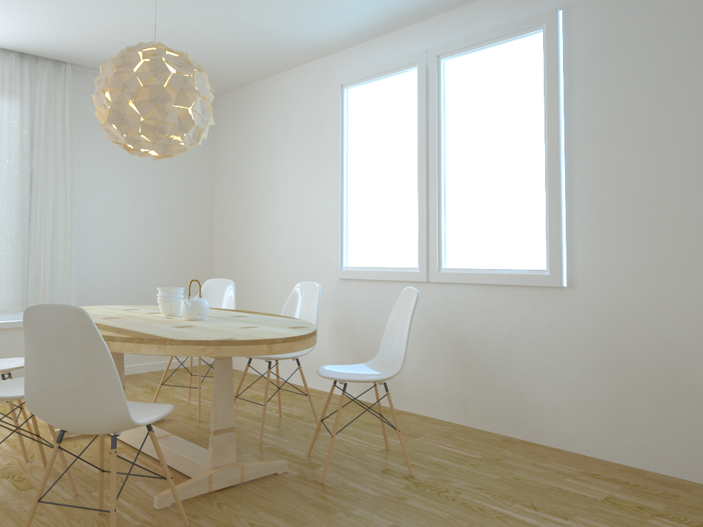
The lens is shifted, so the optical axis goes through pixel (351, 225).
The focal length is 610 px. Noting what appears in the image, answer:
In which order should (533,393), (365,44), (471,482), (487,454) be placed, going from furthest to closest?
(365,44) > (533,393) > (487,454) > (471,482)

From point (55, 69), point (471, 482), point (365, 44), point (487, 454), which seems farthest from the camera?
point (55, 69)

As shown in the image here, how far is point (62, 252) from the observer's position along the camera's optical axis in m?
5.08

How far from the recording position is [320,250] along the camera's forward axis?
194 inches

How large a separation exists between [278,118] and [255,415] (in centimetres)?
261

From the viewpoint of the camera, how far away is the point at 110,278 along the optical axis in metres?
5.41

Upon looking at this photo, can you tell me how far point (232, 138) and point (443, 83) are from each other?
2601 millimetres

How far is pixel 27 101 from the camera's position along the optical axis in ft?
16.2

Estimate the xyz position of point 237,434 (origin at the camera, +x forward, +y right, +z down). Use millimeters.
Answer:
(3624, -678, 1250)

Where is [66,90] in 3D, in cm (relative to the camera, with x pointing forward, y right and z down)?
(514, -241, -114)

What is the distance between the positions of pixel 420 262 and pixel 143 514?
2272 millimetres

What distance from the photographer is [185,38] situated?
4563 mm

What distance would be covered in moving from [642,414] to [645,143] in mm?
1367

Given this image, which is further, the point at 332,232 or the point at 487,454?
the point at 332,232

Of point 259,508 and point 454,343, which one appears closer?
point 259,508

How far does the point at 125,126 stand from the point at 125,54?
0.37 meters

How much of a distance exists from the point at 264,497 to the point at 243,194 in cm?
351

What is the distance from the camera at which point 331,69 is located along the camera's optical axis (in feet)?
16.1

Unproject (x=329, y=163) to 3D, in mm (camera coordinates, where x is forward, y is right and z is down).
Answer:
(4886, -174, -495)

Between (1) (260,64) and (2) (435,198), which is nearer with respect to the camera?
(2) (435,198)

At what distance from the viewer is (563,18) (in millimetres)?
3455

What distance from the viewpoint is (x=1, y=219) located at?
4753mm

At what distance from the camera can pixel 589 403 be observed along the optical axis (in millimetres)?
3256
